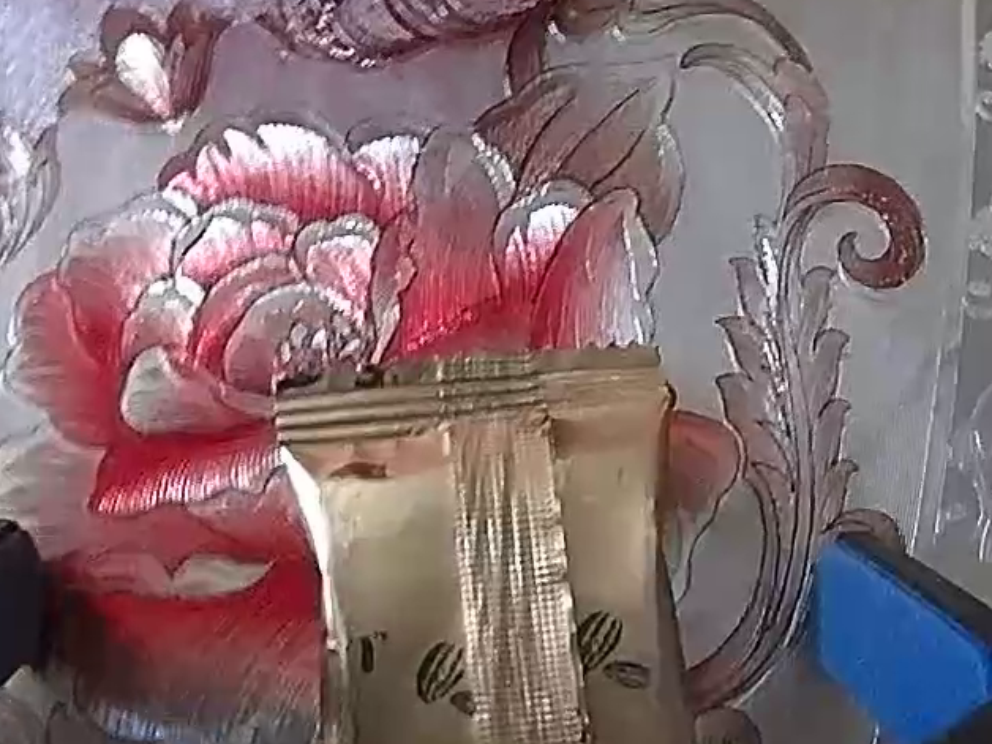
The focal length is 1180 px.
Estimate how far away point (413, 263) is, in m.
0.17
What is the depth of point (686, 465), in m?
0.15
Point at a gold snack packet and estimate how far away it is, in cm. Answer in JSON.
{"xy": [496, 594], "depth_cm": 13.4}
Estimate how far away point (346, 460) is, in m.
0.15
